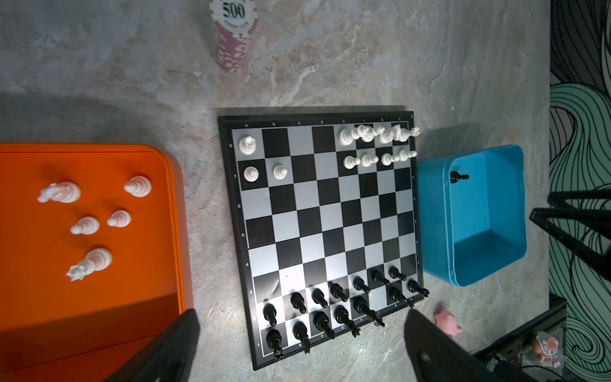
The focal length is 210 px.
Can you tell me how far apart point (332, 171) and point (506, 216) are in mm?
358

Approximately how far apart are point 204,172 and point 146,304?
0.144m

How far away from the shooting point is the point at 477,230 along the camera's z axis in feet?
1.345

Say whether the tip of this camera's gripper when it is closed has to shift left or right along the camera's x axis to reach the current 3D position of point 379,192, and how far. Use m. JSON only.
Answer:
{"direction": "right", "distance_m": 0.114}

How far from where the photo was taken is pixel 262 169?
250 mm

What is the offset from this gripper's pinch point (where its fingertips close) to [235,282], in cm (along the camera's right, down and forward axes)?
(-8.0, 4.7, 16.8)

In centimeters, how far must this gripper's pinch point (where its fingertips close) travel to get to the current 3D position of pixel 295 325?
20.9

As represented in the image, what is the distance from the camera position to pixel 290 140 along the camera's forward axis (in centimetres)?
26.0

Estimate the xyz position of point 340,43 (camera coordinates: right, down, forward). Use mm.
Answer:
(54, -197, 295)

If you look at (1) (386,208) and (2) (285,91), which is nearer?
(2) (285,91)

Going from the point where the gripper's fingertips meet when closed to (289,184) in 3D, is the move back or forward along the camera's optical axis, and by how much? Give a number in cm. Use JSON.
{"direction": "forward", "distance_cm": 16.9}

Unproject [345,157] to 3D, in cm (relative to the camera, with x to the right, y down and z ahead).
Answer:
(5.9, -4.8, 28.4)

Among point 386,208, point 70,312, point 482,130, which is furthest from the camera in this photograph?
point 482,130

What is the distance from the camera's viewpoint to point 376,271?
315 mm

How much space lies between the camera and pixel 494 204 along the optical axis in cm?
40.7

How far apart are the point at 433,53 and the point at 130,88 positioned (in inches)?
16.98

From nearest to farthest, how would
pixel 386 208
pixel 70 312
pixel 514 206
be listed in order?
pixel 70 312, pixel 386 208, pixel 514 206

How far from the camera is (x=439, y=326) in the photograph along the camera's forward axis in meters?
0.376

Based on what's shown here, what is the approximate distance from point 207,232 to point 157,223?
5.0 cm

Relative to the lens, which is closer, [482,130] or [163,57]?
[163,57]

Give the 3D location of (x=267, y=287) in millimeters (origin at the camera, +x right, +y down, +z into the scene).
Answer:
(-41, 103, 260)

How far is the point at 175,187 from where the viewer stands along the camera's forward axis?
19.7 cm

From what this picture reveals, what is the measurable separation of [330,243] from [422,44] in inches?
13.09

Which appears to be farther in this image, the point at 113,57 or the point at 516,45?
the point at 516,45

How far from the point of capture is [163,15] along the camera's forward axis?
22.3 cm

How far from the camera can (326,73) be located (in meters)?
0.290

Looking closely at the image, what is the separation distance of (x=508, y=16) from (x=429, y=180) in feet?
1.248
